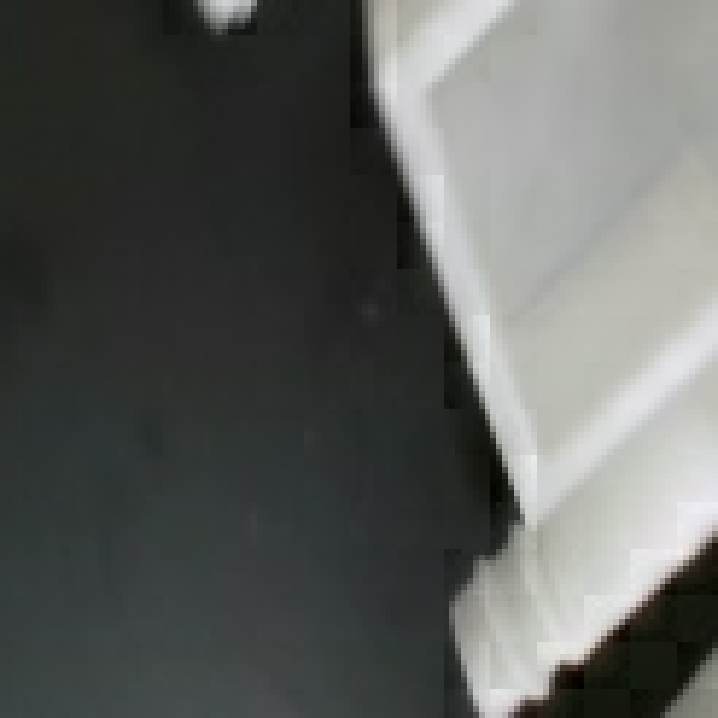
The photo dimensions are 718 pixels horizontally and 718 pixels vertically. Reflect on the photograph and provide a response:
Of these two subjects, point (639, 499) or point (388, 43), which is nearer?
point (388, 43)

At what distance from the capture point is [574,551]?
13.2cm

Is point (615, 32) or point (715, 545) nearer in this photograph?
point (615, 32)

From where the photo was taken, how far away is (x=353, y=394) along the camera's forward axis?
0.15 meters

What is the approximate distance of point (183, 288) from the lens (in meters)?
0.14

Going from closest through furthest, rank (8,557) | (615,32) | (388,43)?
(388,43), (615,32), (8,557)

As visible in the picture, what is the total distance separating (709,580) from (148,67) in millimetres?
102

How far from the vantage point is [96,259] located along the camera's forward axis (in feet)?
0.46

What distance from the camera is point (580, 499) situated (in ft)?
0.43

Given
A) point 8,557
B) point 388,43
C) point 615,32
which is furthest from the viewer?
point 8,557

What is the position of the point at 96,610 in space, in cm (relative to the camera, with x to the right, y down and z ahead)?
(-4.3, 2.3, 15.3)

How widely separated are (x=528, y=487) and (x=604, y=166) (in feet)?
0.11

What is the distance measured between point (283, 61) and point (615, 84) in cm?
4.8

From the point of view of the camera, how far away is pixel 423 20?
0.10 metres

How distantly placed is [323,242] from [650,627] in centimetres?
6.8

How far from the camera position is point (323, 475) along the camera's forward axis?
0.487 ft

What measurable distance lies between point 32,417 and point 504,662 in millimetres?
75

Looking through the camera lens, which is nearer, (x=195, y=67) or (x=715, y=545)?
(x=195, y=67)

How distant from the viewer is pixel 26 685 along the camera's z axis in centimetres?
15.6

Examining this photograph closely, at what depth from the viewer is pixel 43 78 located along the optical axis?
0.436 feet

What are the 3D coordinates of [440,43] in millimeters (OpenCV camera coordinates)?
(9, -20, 104)

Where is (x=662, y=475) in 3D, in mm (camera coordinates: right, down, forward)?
(43, 9, 130)

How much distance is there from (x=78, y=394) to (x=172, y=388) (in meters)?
0.01
